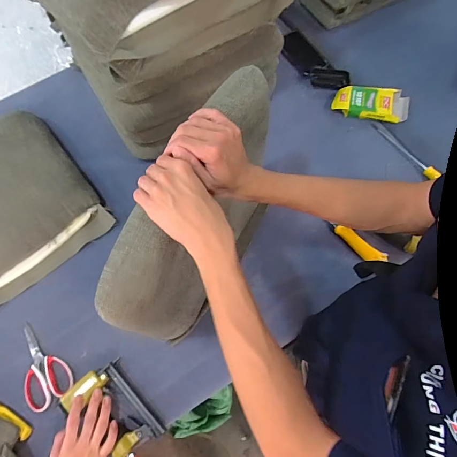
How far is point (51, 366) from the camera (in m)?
0.739
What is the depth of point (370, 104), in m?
0.920
